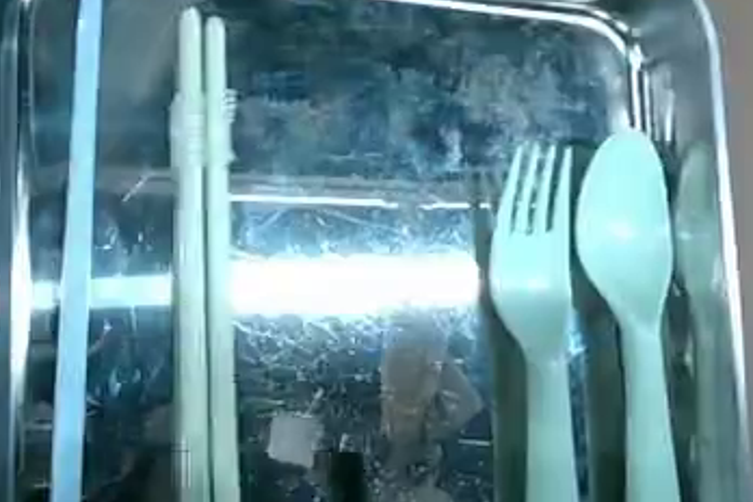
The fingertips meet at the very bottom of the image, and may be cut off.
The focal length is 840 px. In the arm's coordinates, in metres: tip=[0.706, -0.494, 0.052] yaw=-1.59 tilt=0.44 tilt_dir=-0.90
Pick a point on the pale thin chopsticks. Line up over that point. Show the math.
Pale thin chopsticks: pixel (202, 338)
Spot straight below the gripper: (200, 462)
Error right in the image ~ -0.001 m
Error up in the image ~ 0.029 m
Image right, in the arm's axes = (cos(yaw), sin(yaw)) = (cos(-1.59), sin(-1.59)) = (-0.019, -1.000)
Image up, in the arm's axes = (-sin(yaw), cos(yaw)) = (1.000, -0.019)
Move = error right * image right + error up * image up = -0.001 * (-0.019, -1.000) + 0.029 * (1.000, -0.019) = (0.029, 0.000) m
New position = tip + move = (0.706, -0.494) + (0.029, 0.000) = (0.735, -0.494) m
Distance to move = sqrt(0.029**2 + 0.000**2) = 0.029 m
Already lined up (within 0.02 m)? 0.029 >= 0.02, so no
